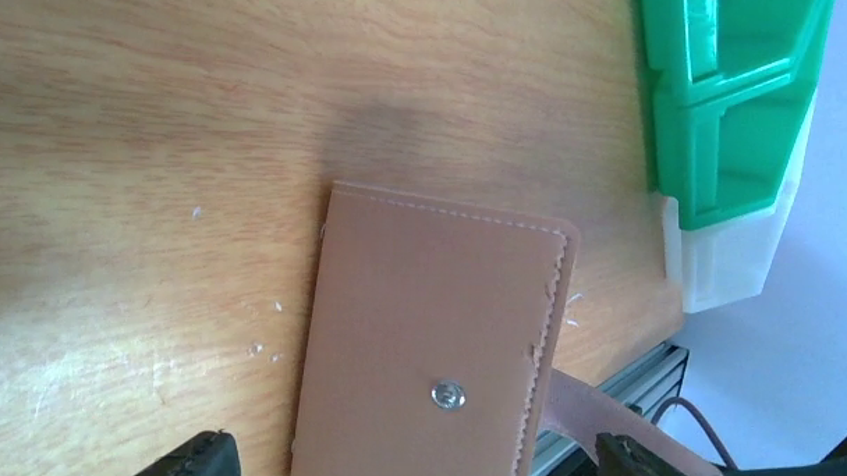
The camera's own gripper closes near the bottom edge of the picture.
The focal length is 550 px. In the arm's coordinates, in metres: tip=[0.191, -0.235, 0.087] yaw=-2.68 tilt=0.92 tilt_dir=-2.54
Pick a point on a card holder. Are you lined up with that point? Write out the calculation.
Card holder: pixel (438, 308)
Going straight down, the gripper lands at: (175, 337)
Gap right in the image ≈ 0.053 m
Gap up in the image ≈ 0.003 m
Image right, in the arm's axes = (cos(yaw), sin(yaw)) = (cos(-2.68), sin(-2.68)) = (-0.895, -0.445)
Image up, in the arm's axes = (-sin(yaw), cos(yaw)) = (0.445, -0.895)
Move = gap right * image right + gap up * image up = 0.053 * (-0.895, -0.445) + 0.003 * (0.445, -0.895) = (-0.046, -0.026) m
Goal = tip + move = (0.191, -0.235) + (-0.046, -0.026) = (0.145, -0.261) m
Length of the move = sqrt((-0.046)^2 + (-0.026)^2) = 0.053 m
Lined up (within 0.02 m)? 0.053 >= 0.02, so no
